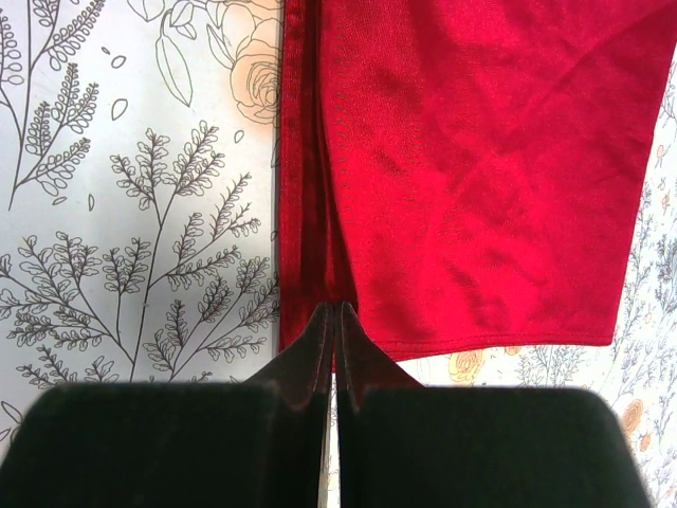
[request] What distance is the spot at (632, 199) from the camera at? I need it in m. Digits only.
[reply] 0.263
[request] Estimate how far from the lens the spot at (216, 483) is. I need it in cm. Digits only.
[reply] 3.0
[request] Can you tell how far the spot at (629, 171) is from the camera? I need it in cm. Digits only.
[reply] 25.4
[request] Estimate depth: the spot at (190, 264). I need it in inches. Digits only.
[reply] 5.7
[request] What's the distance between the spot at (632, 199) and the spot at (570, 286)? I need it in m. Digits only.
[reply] 0.072
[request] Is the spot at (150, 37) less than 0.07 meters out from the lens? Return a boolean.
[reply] False
